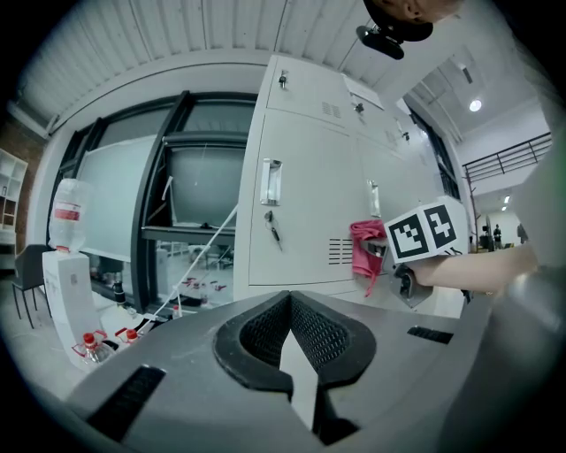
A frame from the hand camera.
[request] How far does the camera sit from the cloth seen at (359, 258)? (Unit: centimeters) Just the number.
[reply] 28.2
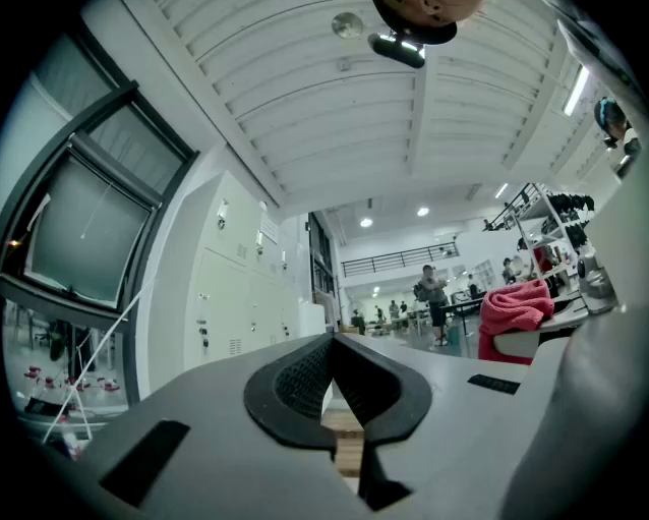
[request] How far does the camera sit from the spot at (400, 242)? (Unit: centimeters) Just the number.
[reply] 497.5
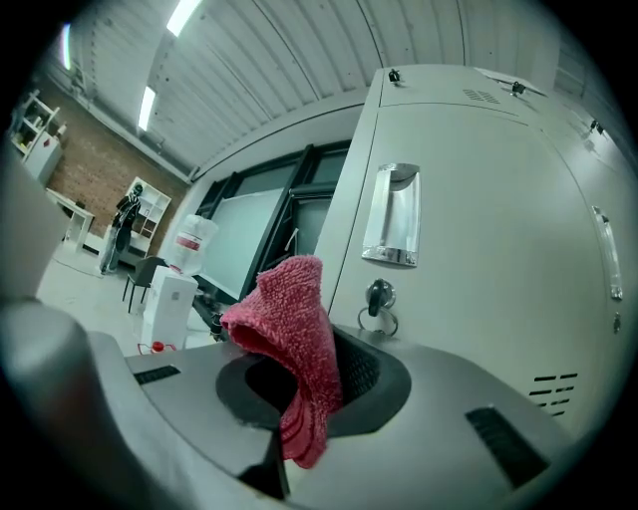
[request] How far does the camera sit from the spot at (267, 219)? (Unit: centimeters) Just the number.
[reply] 146.2
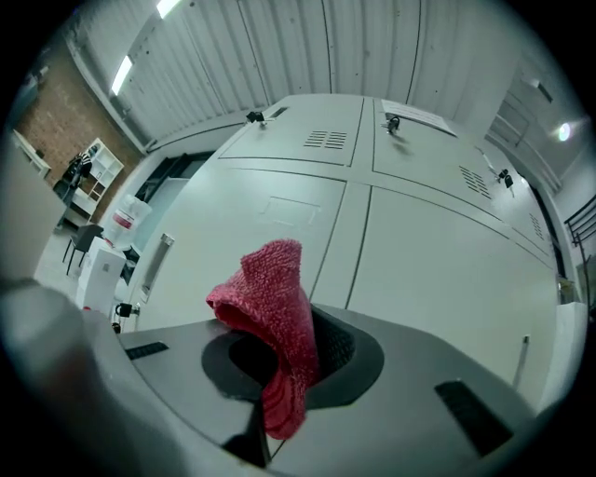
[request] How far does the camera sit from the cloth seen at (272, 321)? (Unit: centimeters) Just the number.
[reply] 5.6
